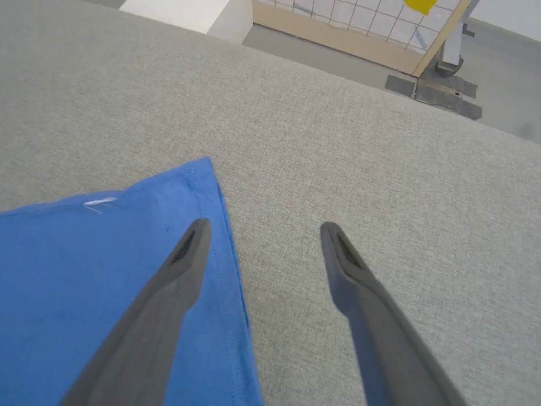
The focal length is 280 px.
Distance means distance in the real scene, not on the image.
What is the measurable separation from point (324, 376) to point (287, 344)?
3.0 centimetres

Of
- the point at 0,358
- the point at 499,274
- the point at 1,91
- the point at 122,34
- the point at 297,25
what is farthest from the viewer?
the point at 297,25

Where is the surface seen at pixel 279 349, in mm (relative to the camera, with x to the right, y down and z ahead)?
(6, 96, 182)

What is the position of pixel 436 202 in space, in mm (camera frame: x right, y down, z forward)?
(134, 0, 231)

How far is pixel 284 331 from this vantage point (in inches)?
7.31

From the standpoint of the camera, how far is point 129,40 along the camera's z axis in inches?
10.87

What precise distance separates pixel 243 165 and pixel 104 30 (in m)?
0.224

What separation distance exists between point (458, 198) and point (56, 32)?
1.388 feet

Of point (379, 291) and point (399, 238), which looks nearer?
point (379, 291)

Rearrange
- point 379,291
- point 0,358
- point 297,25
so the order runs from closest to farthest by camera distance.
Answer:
point 379,291, point 0,358, point 297,25

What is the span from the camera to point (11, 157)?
215 millimetres

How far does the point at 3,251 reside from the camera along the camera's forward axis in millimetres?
187

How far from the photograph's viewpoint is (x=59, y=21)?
282 millimetres

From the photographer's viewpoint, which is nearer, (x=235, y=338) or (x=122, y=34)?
(x=235, y=338)

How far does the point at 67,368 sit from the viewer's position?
0.163 m

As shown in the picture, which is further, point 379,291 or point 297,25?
point 297,25

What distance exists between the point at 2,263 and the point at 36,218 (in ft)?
0.126

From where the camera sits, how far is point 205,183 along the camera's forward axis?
0.212 m

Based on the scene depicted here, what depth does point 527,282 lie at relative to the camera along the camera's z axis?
21.3 centimetres

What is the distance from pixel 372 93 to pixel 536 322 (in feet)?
0.746

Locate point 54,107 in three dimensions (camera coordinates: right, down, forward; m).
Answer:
(-0.194, -0.086, 0.235)

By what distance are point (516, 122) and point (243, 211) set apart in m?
0.848

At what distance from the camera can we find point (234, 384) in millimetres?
171
